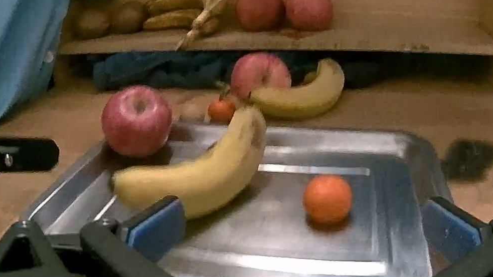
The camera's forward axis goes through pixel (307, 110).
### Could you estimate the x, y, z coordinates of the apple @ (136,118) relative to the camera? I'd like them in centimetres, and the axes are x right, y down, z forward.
(-14.2, 0.7, 29.7)

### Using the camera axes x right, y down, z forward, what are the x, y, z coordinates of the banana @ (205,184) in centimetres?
(-6.4, 4.9, 23.7)

